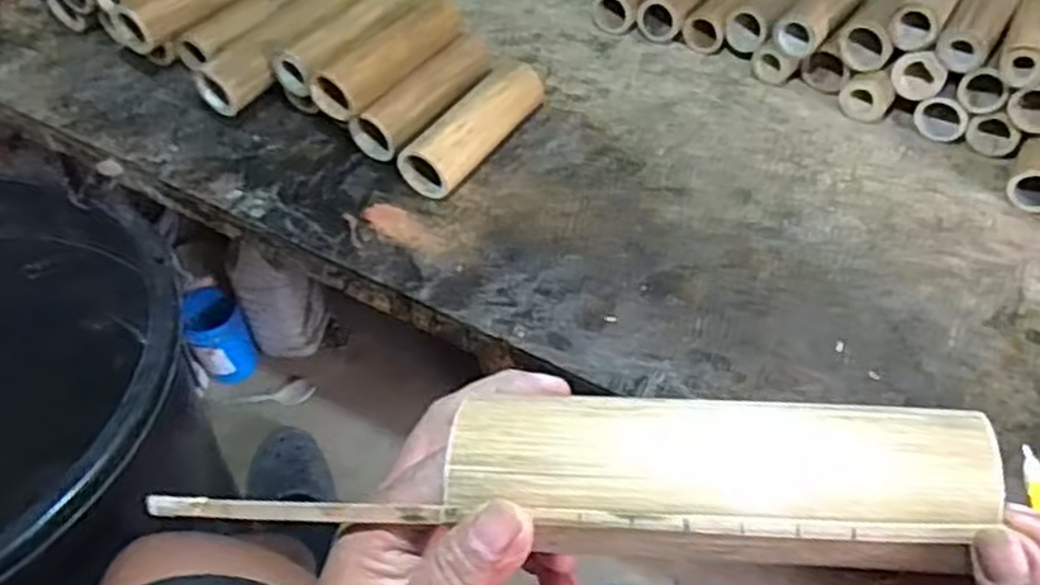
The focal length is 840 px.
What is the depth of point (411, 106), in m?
0.864
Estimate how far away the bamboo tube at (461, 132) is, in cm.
86.3
